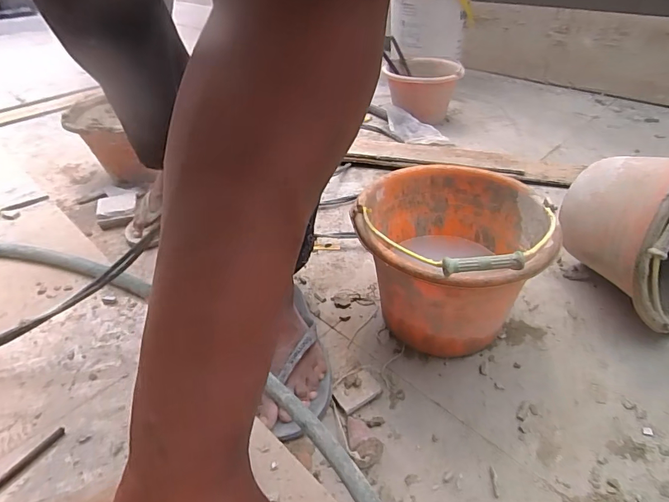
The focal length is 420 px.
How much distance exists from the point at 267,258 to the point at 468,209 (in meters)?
0.556

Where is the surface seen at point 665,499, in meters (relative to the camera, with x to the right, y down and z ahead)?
(0.368, 0.275, 0.454)

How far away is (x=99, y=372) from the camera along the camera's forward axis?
0.500 metres

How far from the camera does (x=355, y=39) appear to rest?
7.43 inches

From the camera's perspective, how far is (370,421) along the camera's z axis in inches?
21.21

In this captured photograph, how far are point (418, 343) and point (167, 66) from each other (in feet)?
1.828

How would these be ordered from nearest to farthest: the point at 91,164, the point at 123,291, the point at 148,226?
the point at 123,291 → the point at 148,226 → the point at 91,164

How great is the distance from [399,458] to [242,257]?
1.368 ft

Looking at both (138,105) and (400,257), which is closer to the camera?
(400,257)

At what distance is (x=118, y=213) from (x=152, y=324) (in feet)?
2.622

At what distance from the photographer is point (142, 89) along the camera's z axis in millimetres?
636

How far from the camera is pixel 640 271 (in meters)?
0.537

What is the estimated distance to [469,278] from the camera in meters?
0.458

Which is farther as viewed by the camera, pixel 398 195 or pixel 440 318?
pixel 398 195

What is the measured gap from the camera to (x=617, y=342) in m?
0.621

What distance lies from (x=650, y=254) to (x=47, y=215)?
944 mm

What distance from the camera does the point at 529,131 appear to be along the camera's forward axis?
3.944 ft

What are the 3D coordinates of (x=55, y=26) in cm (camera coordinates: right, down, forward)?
(-35.7, -28.9, 54.7)

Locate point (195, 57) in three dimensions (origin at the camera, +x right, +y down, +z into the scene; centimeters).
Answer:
(-6.5, -9.2, 20.0)

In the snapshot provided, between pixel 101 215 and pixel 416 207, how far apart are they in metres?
0.640

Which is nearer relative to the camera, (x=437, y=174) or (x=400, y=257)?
(x=400, y=257)

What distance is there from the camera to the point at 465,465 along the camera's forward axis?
488 millimetres

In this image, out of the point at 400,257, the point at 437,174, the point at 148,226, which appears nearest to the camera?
the point at 400,257
